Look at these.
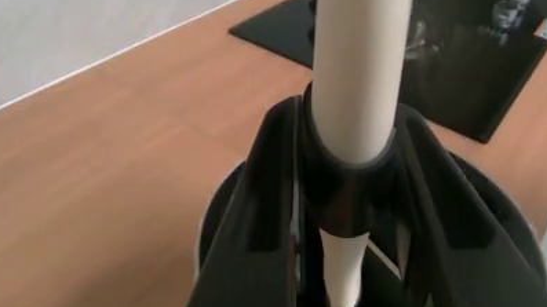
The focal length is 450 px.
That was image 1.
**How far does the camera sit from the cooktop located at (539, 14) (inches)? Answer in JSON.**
{"result_in": 26.6}

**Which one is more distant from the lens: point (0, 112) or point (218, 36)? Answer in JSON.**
{"result": "point (218, 36)"}

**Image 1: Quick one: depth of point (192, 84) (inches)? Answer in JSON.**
{"result_in": 22.1}

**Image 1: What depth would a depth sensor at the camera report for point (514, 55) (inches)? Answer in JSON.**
{"result_in": 23.1}

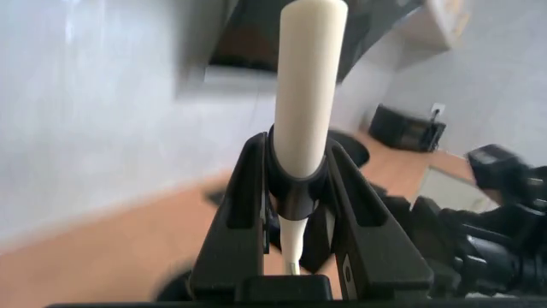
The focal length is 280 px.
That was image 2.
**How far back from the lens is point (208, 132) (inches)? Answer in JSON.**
{"result_in": 29.7}

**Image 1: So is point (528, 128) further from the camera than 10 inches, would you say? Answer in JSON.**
{"result": true}

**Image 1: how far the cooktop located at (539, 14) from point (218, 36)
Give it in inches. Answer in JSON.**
{"result_in": 20.1}

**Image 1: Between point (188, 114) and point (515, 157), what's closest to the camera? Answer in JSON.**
{"result": "point (515, 157)"}

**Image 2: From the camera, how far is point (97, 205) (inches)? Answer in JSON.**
{"result_in": 26.9}

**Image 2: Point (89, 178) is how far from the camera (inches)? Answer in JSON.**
{"result_in": 25.8}

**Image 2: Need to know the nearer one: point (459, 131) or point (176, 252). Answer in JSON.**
{"result": "point (176, 252)"}

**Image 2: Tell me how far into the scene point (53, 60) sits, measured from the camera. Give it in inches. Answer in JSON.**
{"result_in": 20.0}

